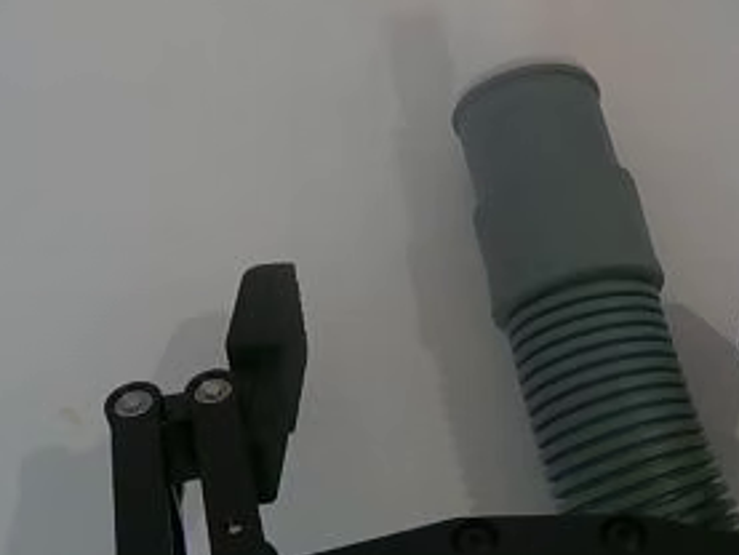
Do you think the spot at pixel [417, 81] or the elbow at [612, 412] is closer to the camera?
The elbow at [612, 412].
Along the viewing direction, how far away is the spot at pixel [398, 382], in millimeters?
148 millimeters.
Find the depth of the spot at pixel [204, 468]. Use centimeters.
13 centimeters.
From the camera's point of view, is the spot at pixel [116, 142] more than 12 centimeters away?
Yes.
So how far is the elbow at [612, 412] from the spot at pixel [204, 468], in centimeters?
5 centimeters.
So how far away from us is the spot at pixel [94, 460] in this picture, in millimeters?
147 millimeters.
